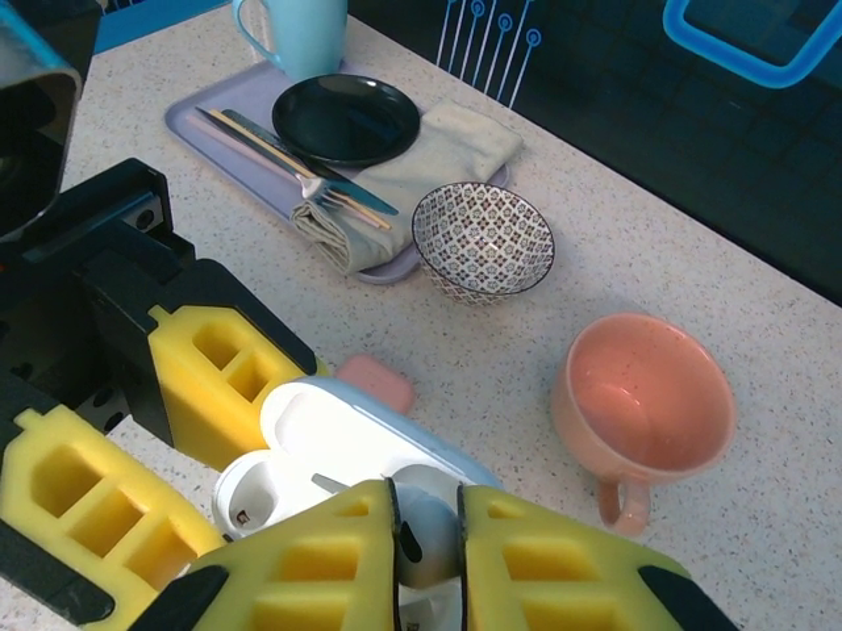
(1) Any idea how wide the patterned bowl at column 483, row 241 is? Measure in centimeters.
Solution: My estimate is 10.8 cm.
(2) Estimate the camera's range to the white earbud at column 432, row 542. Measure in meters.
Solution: About 0.082 m.
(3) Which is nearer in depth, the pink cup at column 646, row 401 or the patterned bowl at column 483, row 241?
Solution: The pink cup is closer.
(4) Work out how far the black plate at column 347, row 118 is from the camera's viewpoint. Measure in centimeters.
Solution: That's 53.1 cm.
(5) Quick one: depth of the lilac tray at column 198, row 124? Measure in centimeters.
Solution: Roughly 51.5 cm from the viewpoint.
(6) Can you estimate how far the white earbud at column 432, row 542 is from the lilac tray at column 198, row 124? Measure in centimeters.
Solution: roughly 54.2 cm
